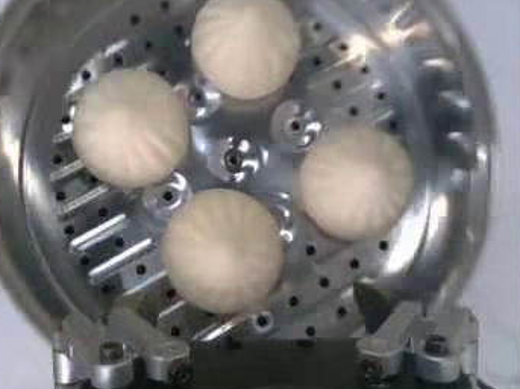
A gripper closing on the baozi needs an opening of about seven centimetres.
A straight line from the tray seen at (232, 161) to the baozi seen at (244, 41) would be eight centimetres long.
